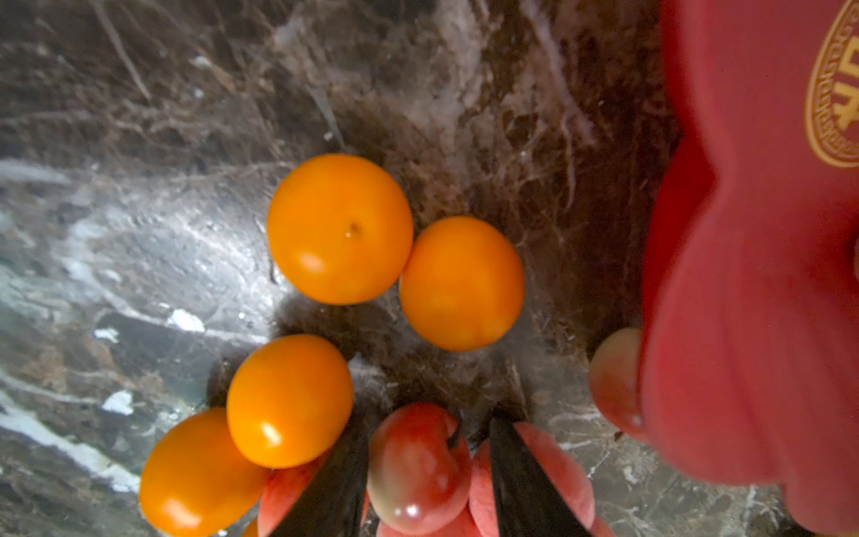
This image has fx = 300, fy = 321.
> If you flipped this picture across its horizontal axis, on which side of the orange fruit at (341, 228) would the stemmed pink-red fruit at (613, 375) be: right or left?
right
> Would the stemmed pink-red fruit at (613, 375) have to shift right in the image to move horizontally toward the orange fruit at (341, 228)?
no
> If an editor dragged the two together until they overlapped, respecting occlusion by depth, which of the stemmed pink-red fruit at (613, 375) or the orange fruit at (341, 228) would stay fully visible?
the orange fruit
